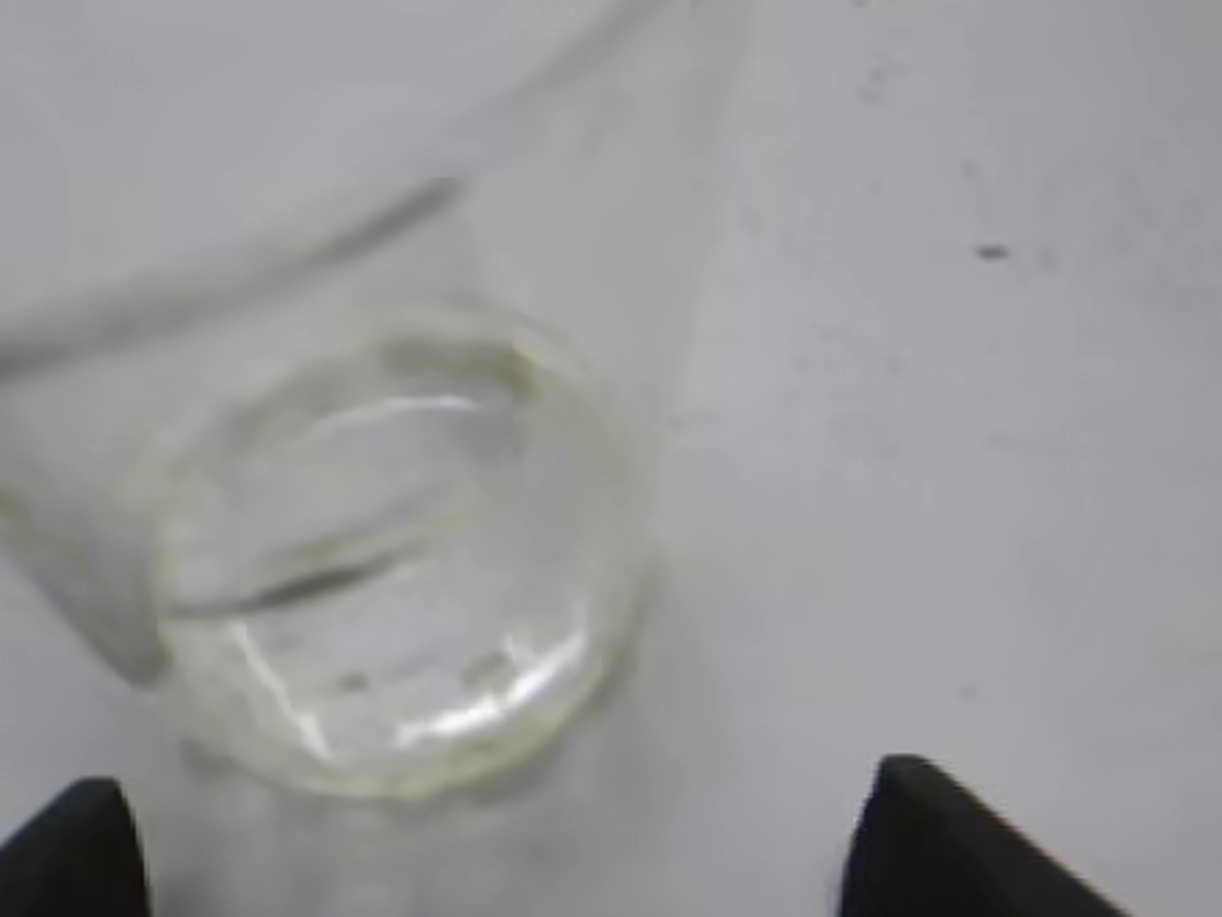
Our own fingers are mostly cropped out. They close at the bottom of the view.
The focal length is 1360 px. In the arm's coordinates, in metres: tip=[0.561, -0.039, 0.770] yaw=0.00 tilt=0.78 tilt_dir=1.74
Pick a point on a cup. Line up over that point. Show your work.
Cup: pixel (378, 530)
Where the gripper would land: (509, 903)
Offset right in the image ≈ -0.013 m
Offset up in the image ≈ 0.038 m
Image right, in the arm's axes = (cos(yaw), sin(yaw)) = (cos(0.00), sin(0.00)) = (1.000, 0.000)
Image up, in the arm's axes = (-sin(yaw), cos(yaw)) = (0.000, 1.000)
Move = offset right · image right + offset up · image up = -0.013 · (1.000, 0.000) + 0.038 · (0.000, 1.000) = (-0.013, 0.038) m
Goal = tip + move = (0.561, -0.039) + (-0.013, 0.038) = (0.548, -0.001) m
Distance to move = √((-0.013)² + 0.038²) = 0.040 m
Lined up before moving (within 0.02 m)? 0.040 ≥ 0.02, so no
